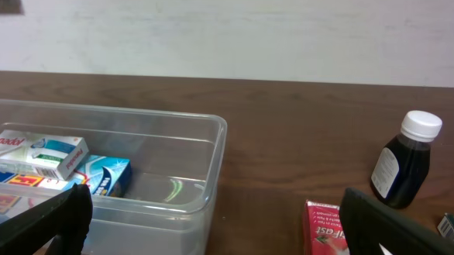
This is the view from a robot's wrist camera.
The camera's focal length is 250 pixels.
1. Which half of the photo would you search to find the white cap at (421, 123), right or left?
right
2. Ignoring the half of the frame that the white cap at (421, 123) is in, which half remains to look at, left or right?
left
